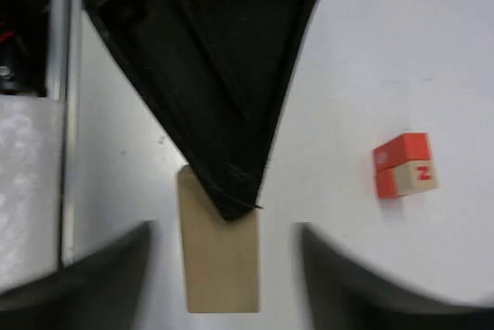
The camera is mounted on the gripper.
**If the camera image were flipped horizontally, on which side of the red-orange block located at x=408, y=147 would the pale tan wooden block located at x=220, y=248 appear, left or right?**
Right.

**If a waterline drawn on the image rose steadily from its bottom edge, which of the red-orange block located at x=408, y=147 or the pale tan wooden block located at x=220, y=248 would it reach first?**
The pale tan wooden block.

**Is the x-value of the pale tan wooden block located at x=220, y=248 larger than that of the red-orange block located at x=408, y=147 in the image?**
No.

